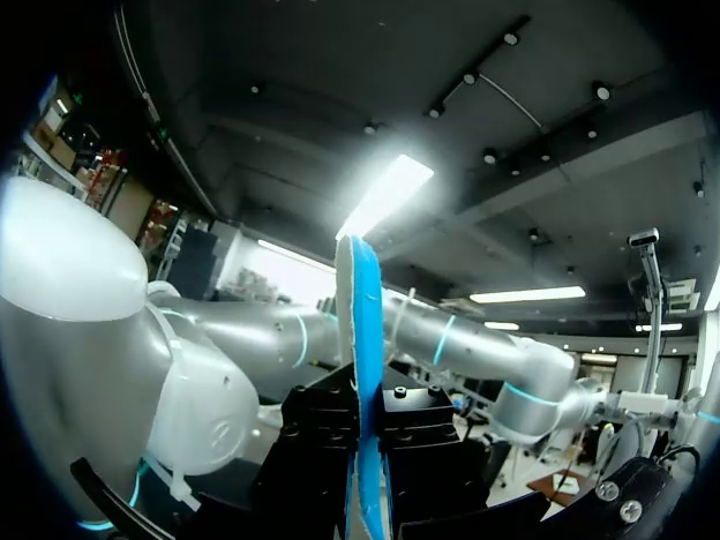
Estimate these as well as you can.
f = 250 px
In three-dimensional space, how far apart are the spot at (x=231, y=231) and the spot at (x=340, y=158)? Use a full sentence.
The straight-line distance between the spot at (x=231, y=231) and the spot at (x=340, y=158) is 9.8ft.
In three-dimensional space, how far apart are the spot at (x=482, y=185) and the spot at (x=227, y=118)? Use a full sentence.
The straight-line distance between the spot at (x=482, y=185) and the spot at (x=227, y=118) is 9.7ft.
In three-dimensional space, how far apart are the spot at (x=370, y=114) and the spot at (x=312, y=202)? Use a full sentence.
The straight-line distance between the spot at (x=370, y=114) and the spot at (x=312, y=202) is 6.1ft.
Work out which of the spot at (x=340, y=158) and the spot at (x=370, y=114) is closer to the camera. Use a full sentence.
Out of the spot at (x=340, y=158) and the spot at (x=370, y=114), closest to the camera is the spot at (x=370, y=114).
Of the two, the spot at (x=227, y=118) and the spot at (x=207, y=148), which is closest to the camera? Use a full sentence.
Between the spot at (x=227, y=118) and the spot at (x=207, y=148), the one more in the foreground is the spot at (x=227, y=118).
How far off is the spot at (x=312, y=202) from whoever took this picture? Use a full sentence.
The spot at (x=312, y=202) has a depth from the camera of 11.4ft.
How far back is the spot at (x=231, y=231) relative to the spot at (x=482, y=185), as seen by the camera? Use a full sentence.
Behind the spot at (x=482, y=185), at a greater camera distance, sits the spot at (x=231, y=231), by 7.4ft.
